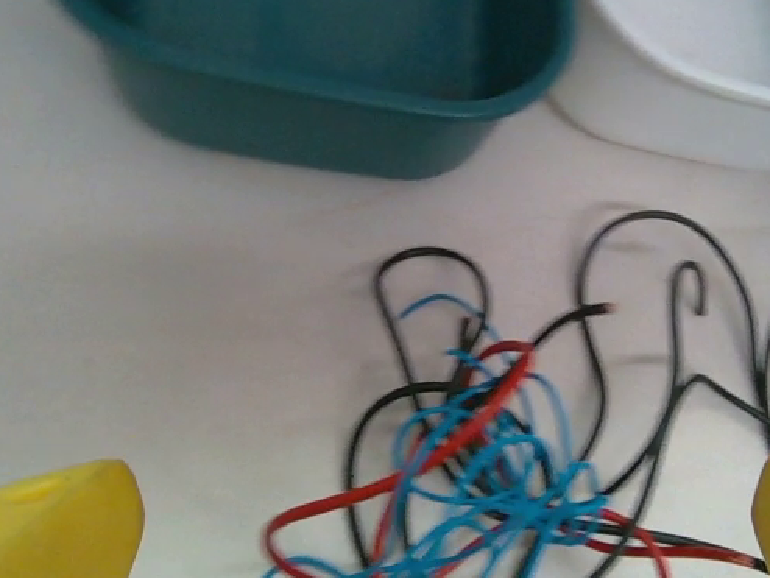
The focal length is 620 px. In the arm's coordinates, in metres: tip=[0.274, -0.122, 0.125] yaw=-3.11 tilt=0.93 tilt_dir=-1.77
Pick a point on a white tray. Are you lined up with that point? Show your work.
White tray: pixel (731, 30)
Going straight down, the gripper lands at: (345, 522)
Offset right in the image ≈ 0.190 m
Offset up in the image ≈ 0.241 m
Image right, in the arm's axes = (cos(yaw), sin(yaw)) = (cos(-3.11), sin(-3.11)) = (-1.000, -0.032)
Image up, in the arm's axes = (-sin(yaw), cos(yaw)) = (0.032, -1.000)
Move = offset right × image right + offset up × image up = 0.190 × (-1.000, -0.032) + 0.241 × (0.032, -1.000) = (-0.182, -0.247) m
Goal = tip + move = (0.274, -0.122) + (-0.182, -0.247) = (0.092, -0.369) m
Distance to move = √((-0.182)² + (-0.247)²) = 0.307 m
Lined up (within 0.02 m)? 0.307 ≥ 0.02, so no
